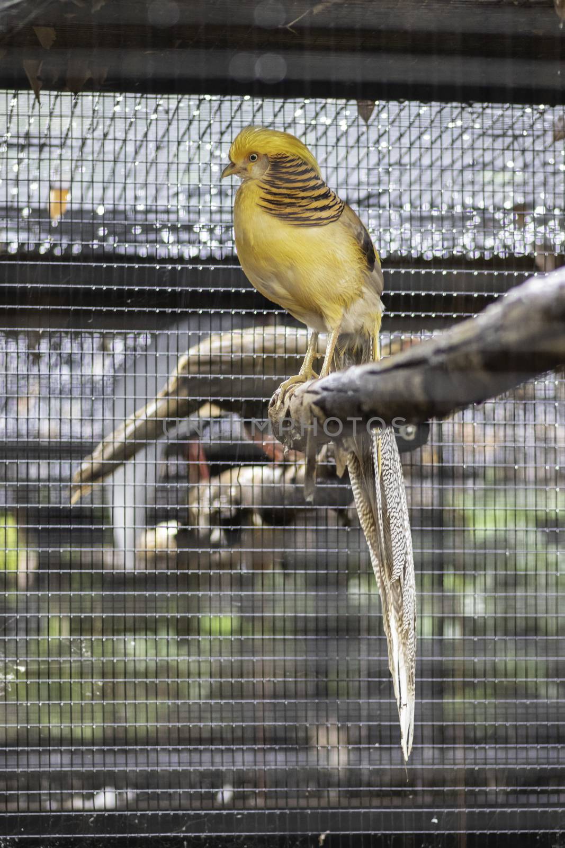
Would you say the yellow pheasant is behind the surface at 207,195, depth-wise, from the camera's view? Nope
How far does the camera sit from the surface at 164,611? Around 2.17 metres
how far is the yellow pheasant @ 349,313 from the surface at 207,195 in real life Around 0.70 metres
